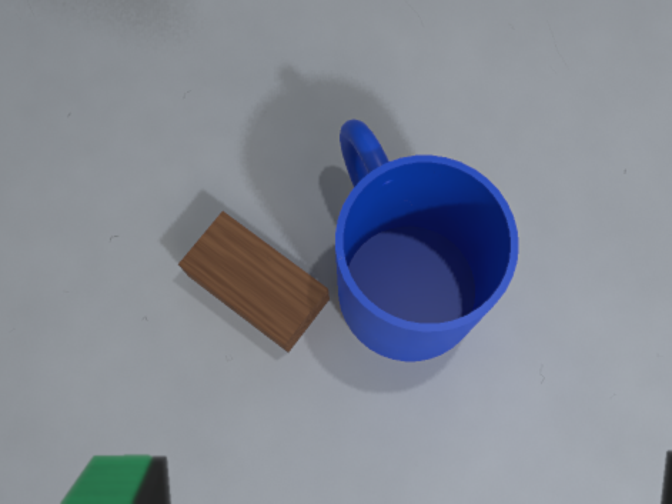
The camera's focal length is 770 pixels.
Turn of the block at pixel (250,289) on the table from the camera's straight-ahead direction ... 49°
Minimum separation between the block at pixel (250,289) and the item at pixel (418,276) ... 0.2 inches
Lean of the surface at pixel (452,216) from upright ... 0°
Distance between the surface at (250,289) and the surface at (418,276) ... 3.3 inches
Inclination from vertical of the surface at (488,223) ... 0°
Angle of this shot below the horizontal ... 75°
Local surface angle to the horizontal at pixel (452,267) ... 0°
